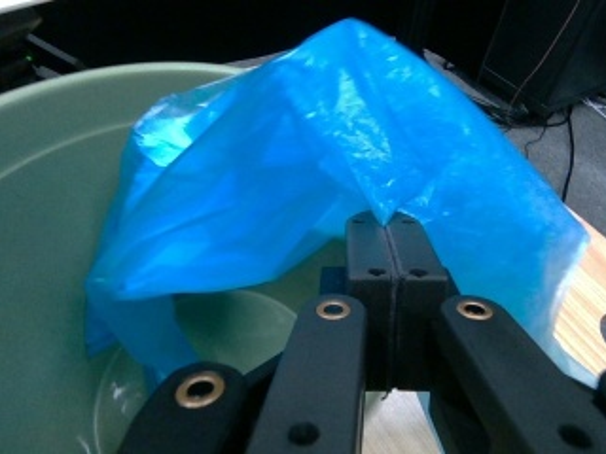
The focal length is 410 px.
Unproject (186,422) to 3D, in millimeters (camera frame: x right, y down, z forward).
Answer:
(-14, 24, 52)

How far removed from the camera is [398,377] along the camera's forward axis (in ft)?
0.264

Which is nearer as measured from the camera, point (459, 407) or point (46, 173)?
point (459, 407)

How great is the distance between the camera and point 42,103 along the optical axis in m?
0.209

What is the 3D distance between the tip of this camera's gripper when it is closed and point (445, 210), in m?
0.027

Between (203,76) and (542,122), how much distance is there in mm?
1694

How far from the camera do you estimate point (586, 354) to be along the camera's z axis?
328 mm

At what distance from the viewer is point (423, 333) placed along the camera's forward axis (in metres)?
0.078

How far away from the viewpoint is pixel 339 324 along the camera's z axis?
67 millimetres

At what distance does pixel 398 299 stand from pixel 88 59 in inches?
55.30

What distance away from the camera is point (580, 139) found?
1.509m

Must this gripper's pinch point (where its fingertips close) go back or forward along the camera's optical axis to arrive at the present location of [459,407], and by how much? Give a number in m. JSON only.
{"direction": "back", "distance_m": 0.045}

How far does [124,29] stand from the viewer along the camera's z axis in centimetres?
122.4

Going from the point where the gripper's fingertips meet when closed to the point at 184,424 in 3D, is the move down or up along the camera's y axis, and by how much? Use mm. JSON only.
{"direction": "down", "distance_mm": 18}

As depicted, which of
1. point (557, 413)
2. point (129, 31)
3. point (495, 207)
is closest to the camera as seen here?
point (557, 413)

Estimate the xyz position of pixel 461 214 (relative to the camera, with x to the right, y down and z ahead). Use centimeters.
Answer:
(4.7, -0.4, 11.8)

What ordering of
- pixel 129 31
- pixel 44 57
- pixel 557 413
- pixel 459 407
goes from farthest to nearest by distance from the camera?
pixel 129 31 → pixel 44 57 → pixel 459 407 → pixel 557 413

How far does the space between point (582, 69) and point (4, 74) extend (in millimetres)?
1703

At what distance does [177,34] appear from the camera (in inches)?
51.44

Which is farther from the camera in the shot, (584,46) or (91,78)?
(584,46)

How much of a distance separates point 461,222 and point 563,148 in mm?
1669

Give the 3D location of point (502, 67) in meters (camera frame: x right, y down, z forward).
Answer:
(0.733, -0.587, 1.443)

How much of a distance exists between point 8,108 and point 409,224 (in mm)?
197

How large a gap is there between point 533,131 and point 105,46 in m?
1.503

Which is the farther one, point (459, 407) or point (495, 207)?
point (495, 207)

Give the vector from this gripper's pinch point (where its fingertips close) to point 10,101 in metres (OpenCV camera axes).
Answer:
(-0.152, -0.064, 0.088)

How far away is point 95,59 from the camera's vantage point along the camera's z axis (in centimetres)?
124.2
